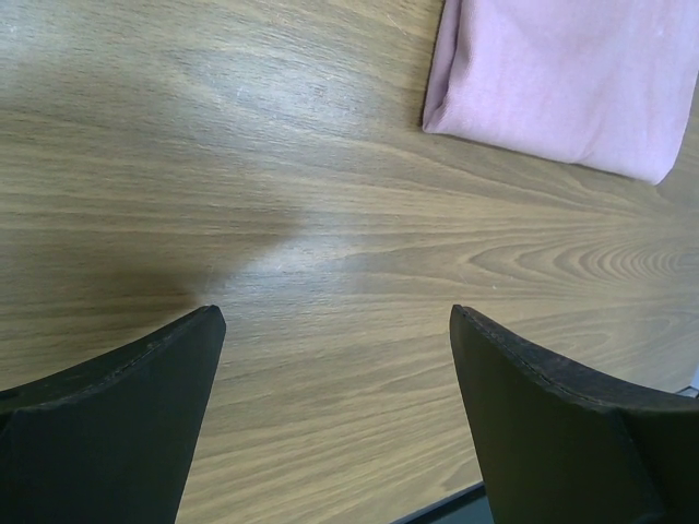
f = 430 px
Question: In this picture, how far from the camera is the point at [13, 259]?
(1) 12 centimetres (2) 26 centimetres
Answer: (1) 12 centimetres

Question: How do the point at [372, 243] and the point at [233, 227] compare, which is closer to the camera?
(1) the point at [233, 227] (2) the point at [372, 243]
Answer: (1) the point at [233, 227]

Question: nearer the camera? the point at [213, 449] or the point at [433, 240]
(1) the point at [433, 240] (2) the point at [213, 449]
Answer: (2) the point at [213, 449]

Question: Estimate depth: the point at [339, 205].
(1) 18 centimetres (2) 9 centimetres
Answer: (1) 18 centimetres

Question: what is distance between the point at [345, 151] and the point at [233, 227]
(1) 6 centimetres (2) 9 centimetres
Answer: (1) 6 centimetres

